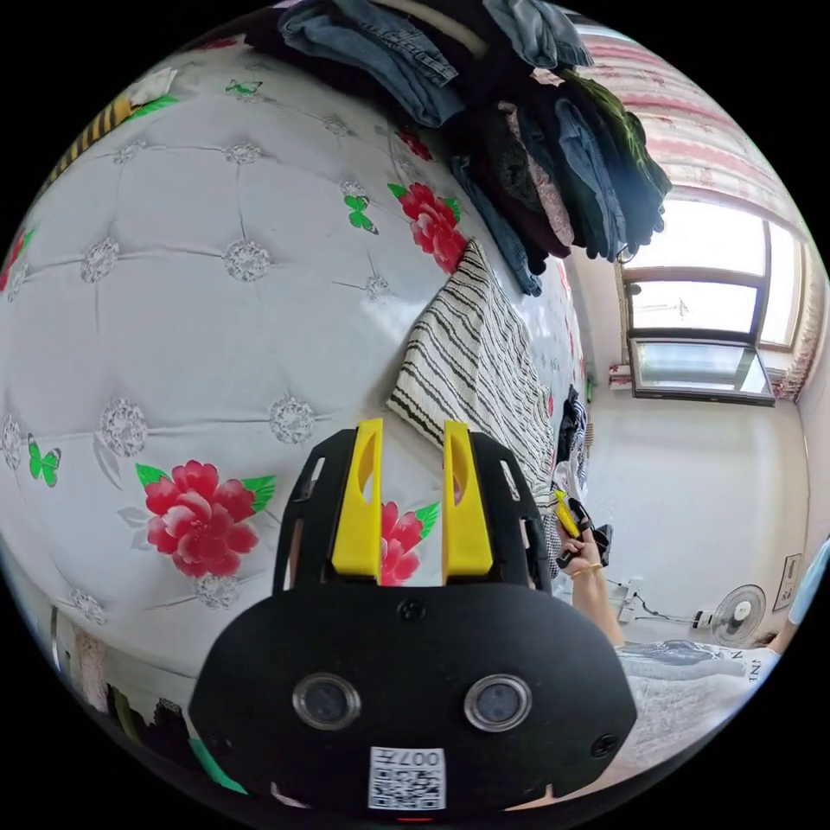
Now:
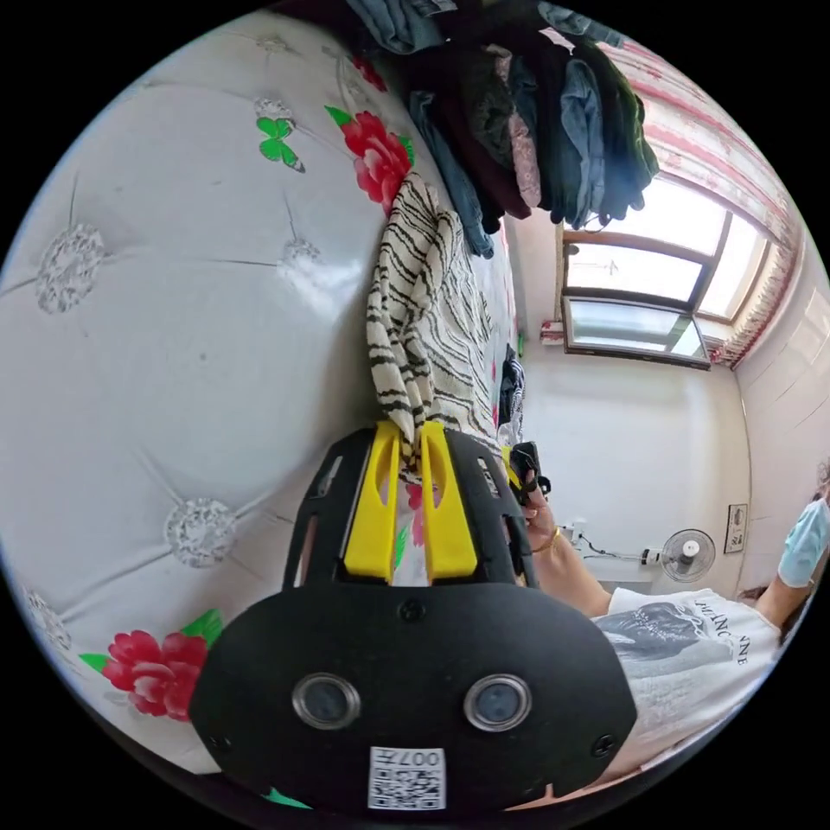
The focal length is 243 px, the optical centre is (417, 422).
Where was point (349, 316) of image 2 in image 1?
[407, 326]
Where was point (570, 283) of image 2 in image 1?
[636, 324]
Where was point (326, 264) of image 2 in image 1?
[393, 294]
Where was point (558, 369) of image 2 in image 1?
[627, 415]
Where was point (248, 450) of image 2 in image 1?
[333, 385]
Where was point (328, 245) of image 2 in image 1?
[395, 281]
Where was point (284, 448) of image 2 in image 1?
[355, 393]
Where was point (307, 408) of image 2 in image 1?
[373, 374]
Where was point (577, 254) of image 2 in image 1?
[641, 294]
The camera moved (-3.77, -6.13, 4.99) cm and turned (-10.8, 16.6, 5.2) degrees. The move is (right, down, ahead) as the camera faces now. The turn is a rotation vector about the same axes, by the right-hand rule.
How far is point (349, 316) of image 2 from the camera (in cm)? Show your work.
In image 1: (407, 326)
Lens distortion: too large to triangulate
Depth ≈ 14.2 cm
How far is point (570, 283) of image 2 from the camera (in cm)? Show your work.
In image 1: (636, 324)
Lens distortion: too large to triangulate
Depth ≈ 160.4 cm
